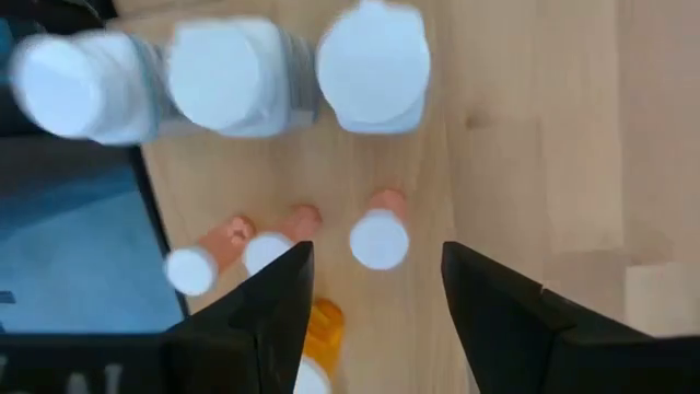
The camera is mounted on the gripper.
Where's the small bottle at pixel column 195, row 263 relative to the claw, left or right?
left

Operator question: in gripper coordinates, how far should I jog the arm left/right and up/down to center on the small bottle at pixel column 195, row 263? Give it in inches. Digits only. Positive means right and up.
(-3.6, -1.6)

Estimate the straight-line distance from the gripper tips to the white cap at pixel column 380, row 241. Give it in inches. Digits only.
2.1

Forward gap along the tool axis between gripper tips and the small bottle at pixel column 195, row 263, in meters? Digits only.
0.064

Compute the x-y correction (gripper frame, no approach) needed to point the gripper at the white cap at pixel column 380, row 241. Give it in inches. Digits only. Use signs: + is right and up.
(0.1, -0.8)

